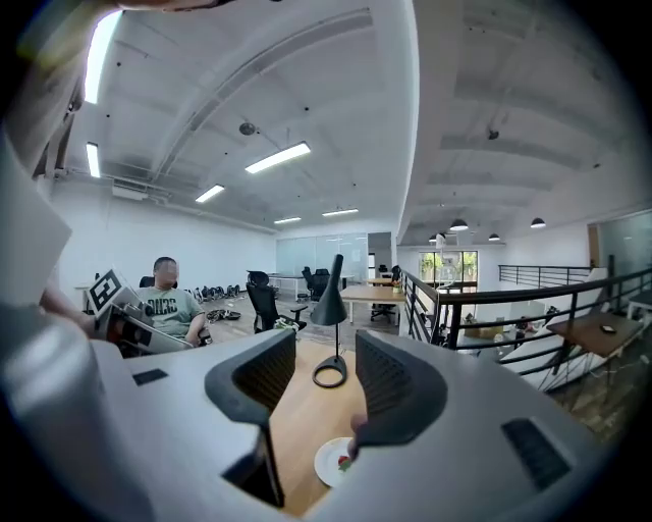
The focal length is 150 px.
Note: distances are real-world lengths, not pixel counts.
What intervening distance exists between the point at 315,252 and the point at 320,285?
236.8 centimetres

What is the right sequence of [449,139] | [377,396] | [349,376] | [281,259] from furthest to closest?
1. [281,259]
2. [449,139]
3. [349,376]
4. [377,396]

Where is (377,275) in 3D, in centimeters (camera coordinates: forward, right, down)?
(531.1, 179.3, 66.2)

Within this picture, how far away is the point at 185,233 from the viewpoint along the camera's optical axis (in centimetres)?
362.7

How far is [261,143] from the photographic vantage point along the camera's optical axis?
2.499m

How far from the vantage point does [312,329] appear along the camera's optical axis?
2626 millimetres

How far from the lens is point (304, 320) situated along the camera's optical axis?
3.088 metres

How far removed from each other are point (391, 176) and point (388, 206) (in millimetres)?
1400

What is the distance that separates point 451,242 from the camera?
511.1 centimetres

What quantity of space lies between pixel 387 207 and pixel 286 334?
18.460ft

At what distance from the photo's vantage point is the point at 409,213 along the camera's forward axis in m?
2.618

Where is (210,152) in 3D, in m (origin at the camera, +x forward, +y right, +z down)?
(2.429, -2.491, -2.237)

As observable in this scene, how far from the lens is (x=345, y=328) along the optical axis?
8.628ft

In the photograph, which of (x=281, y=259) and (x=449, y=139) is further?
(x=281, y=259)

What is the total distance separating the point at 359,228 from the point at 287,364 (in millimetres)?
5519

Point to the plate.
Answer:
(329, 456)

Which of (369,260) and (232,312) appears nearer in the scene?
(232,312)

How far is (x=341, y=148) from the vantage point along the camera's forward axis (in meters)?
2.796
